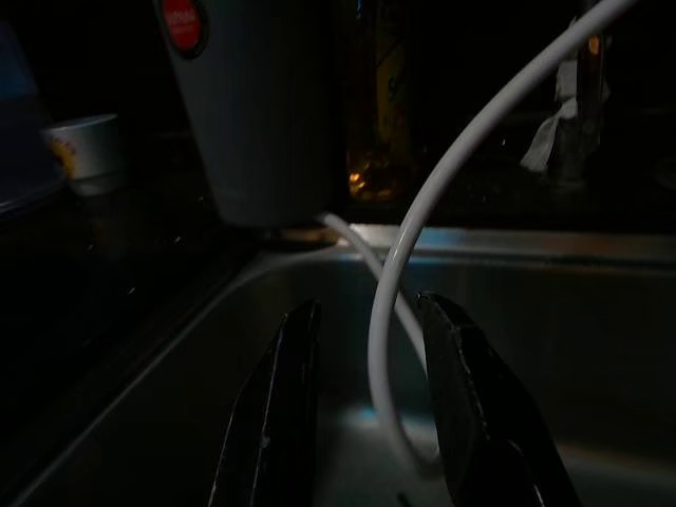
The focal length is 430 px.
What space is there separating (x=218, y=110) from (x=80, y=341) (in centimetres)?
18.3

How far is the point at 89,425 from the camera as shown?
232mm

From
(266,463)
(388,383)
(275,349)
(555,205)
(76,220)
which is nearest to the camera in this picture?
(266,463)

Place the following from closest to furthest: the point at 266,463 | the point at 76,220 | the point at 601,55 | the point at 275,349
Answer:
the point at 266,463, the point at 275,349, the point at 601,55, the point at 76,220

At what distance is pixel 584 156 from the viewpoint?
12.88 inches

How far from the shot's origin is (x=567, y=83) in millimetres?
310

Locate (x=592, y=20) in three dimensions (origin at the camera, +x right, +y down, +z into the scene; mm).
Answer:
(116, -103, 195)

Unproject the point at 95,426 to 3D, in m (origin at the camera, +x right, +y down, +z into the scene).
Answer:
(-0.134, 0.100, 0.235)

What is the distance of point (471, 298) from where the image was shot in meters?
0.350

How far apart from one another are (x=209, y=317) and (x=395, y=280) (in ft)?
0.547

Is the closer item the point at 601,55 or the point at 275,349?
the point at 275,349

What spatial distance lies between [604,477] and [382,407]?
267 mm

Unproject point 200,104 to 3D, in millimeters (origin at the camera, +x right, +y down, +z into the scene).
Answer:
(-105, -108, 324)

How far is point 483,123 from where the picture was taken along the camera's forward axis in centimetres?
21.4

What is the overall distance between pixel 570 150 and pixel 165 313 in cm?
31.9

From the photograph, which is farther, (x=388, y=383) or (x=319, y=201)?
(x=319, y=201)

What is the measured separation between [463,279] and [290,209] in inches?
6.02

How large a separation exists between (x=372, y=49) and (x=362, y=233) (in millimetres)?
147

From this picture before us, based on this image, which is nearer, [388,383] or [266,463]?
[266,463]

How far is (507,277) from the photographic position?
33.5 centimetres

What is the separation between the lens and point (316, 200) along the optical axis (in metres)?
0.369

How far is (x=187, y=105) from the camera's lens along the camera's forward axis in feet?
1.108

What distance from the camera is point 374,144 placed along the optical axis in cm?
36.1
